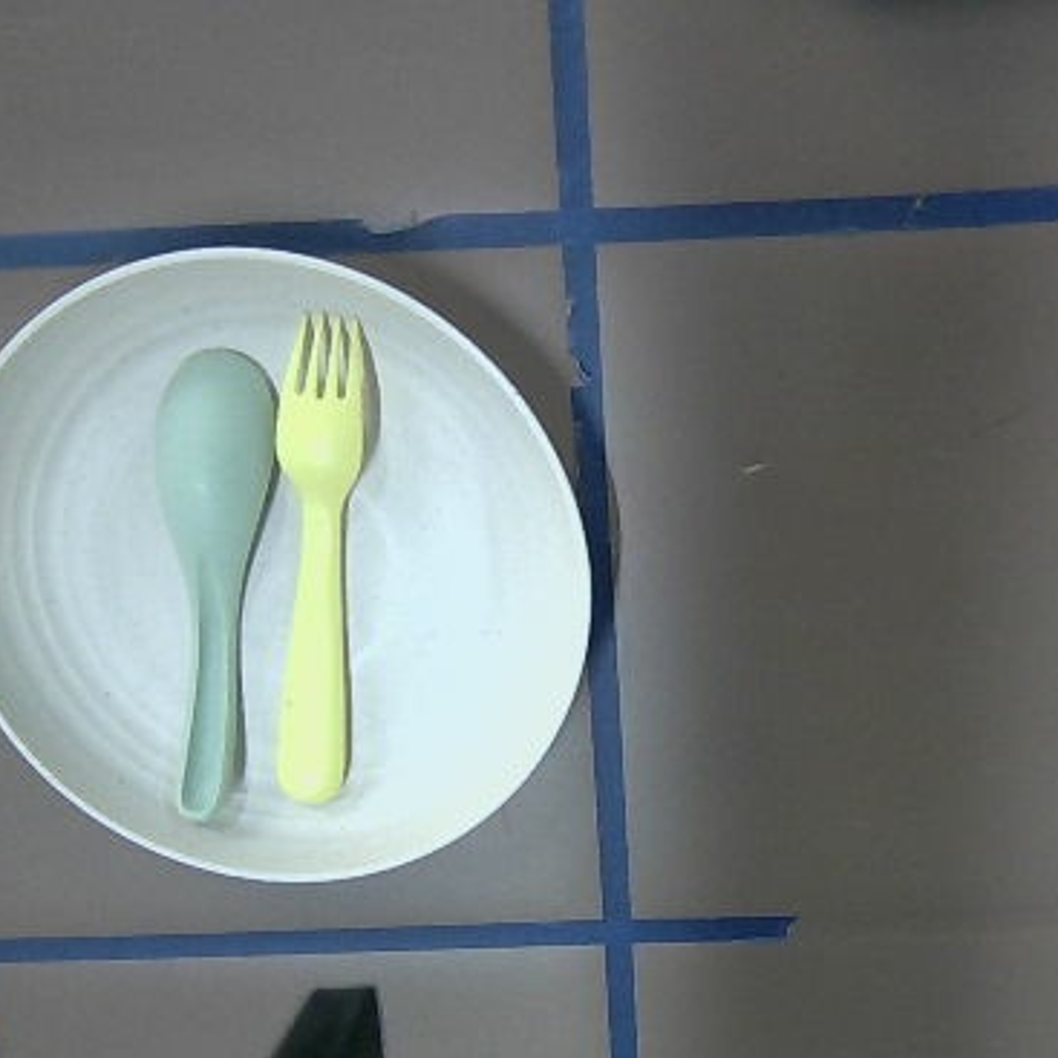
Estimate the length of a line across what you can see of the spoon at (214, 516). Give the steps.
Physical size: about 14.9 cm
Edge pixels: (214, 350), (214, 817)
Apparent size = 817 - 350 = 467 px
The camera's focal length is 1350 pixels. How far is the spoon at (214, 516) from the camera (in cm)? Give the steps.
Depth = focal length * physical size / apparent size = 1350 * 14.9 / 467 = 43.1 cm
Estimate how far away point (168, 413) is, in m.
0.407
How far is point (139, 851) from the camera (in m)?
0.470
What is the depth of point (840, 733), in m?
0.451
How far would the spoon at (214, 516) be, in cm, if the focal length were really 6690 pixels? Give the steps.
Depth = focal length * physical size / apparent size = 6690 * 14.9 / 467 = 213.4 cm
